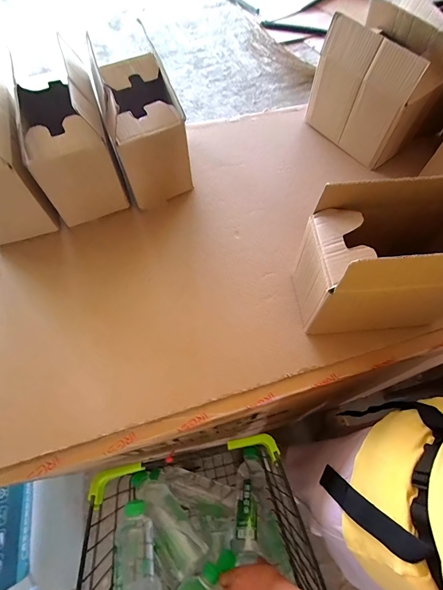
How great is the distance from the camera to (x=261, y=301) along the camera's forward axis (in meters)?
0.560

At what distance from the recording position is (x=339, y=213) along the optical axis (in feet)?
1.357

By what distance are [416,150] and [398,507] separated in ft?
2.660

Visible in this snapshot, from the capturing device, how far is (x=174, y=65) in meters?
2.285

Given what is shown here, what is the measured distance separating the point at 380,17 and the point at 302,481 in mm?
974

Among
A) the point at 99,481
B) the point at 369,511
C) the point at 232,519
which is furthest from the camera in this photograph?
the point at 232,519

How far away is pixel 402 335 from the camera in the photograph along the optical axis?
51.1cm

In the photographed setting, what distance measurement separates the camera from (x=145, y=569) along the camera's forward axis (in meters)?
0.542

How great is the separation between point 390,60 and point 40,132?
63.4cm

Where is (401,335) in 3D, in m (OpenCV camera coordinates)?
(0.317, 0.071, 0.511)

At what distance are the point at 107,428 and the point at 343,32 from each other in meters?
0.822

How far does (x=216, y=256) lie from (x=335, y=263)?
27.0 cm

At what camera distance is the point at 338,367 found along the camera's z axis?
1.636ft

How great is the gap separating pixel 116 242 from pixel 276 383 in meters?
0.415

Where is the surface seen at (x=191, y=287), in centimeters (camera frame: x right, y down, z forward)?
(-5.8, -1.5, 58.2)

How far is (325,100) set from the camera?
69.6cm

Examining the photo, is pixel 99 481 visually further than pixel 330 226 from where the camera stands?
Yes

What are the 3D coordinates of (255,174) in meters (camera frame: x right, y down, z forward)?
(0.080, -0.285, 0.701)

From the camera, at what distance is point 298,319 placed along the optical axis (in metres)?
0.531

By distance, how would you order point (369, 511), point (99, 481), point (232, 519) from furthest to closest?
point (232, 519)
point (99, 481)
point (369, 511)

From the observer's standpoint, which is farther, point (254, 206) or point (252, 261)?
point (254, 206)

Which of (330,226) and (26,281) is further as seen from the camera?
(26,281)

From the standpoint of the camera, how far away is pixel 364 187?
384 mm
